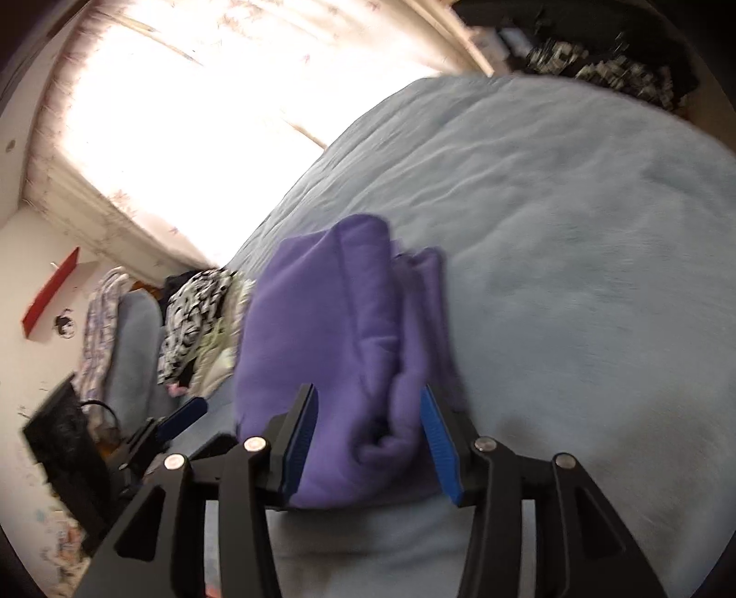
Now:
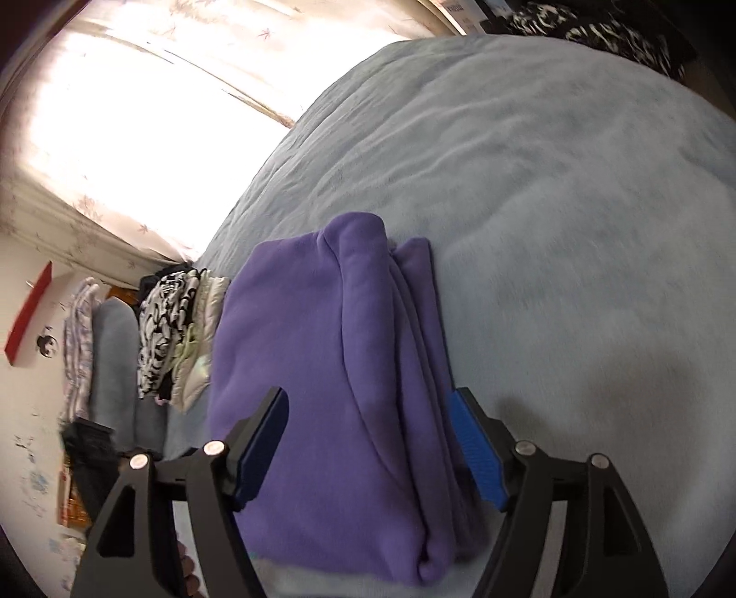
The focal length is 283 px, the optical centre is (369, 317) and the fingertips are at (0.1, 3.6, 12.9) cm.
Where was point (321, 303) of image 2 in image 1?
[336, 294]
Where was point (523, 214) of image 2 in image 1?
[513, 228]
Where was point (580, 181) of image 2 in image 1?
[560, 202]
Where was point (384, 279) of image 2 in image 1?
[388, 269]
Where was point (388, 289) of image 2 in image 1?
[391, 277]
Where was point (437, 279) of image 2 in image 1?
[445, 278]
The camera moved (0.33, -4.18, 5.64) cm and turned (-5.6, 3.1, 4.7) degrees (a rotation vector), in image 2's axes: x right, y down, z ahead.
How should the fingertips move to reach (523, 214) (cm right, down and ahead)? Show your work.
Same point in image 1: (513, 228)
Lens distortion: significant, but it mostly cancels in the depth
With the camera's turn undone = (513, 228) rotated by (5.6, -3.1, -4.7) degrees = (490, 188)
Parallax in x = 490 - 523 = -33 px
Pixels from centre = 490 - 369 = 121 px
Depth = (focal length × move right - pixels from centre × move ahead) / parallax = (283 × 0.33 - 121 × 5.64) / (-33) = (93.39 - 682.44) / (-33) = -589.05 / (-33) = 17.8 cm
Right of the camera ≈ 11.5 cm
Down from the camera ≈ -7.7 cm
Offset = (right, down, depth) - fingertips = (11.5, -7.7, 17.8) - (0.1, 3.6, 12.9) = (11.4, -11.3, 4.9) cm
If I closed now, would that point be between the fingertips? no
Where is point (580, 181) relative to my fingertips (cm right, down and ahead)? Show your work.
Same point in image 1: (560, 202)
Lens distortion: too large to triangulate
Depth ≈ 14.3 cm
Right of the camera ≈ 15.2 cm
Down from the camera ≈ -9.7 cm
Offset = (right, down, depth) - fingertips = (15.2, -9.7, 14.3) - (0.1, 3.6, 12.9) = (15.1, -13.3, 1.4) cm
If I closed now, would that point be between the fingertips? no
